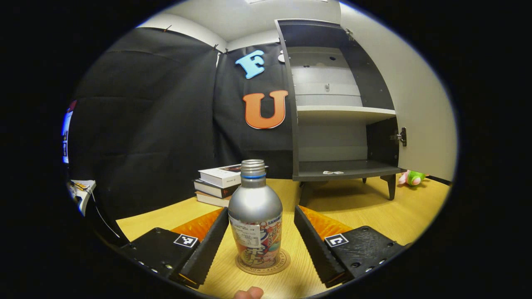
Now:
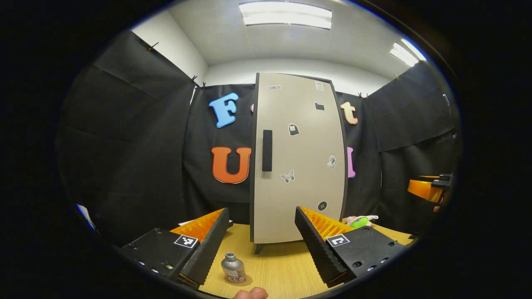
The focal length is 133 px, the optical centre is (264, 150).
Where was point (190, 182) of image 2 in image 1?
[222, 135]
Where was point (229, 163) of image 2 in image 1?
[263, 107]
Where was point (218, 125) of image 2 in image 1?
[248, 77]
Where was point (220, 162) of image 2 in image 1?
[253, 108]
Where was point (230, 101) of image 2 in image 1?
[256, 56]
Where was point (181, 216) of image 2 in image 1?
hidden
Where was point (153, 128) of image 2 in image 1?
[180, 86]
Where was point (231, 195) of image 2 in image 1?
[268, 143]
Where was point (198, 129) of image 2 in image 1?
[227, 83]
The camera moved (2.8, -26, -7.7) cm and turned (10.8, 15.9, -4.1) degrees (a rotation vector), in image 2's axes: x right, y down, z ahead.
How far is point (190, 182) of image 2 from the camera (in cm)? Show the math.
Same point in image 1: (222, 135)
Lens distortion: too large to triangulate
Depth by eye: about 85.6 cm
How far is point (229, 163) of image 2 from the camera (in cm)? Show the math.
Same point in image 1: (263, 107)
Lens distortion: too large to triangulate
Depth by eye: about 88.5 cm
